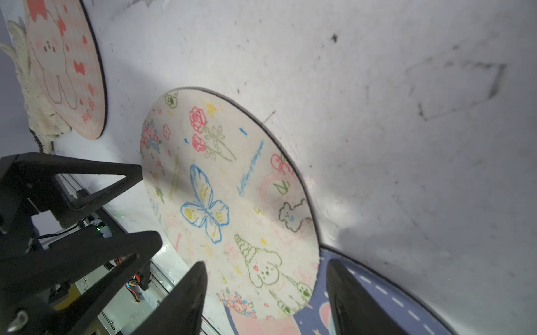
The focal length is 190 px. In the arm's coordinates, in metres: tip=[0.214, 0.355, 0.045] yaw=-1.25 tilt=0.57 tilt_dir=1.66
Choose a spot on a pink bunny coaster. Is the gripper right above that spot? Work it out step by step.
Pink bunny coaster: pixel (66, 66)
Going straight down, the gripper lands at: (289, 238)
Offset right in the picture ≈ -0.273 m
Offset up in the picture ≈ 0.105 m
Picture right, in the arm's axes = (cos(yaw), sin(yaw)) = (cos(-1.25), sin(-1.25)) = (0.315, -0.949)
Picture up, in the arm's axes = (-sin(yaw), cos(yaw)) = (0.949, 0.315)
Move = offset right × picture right + offset up × picture up = -0.273 × (0.315, -0.949) + 0.105 × (0.949, 0.315) = (0.014, 0.292) m
Goal = tip + move = (0.214, 0.355) + (0.014, 0.292) = (0.228, 0.647) m
Distance to move = √(0.014² + 0.292²) = 0.292 m
Lined up (within 0.02 m)? 0.292 ≥ 0.02, so no
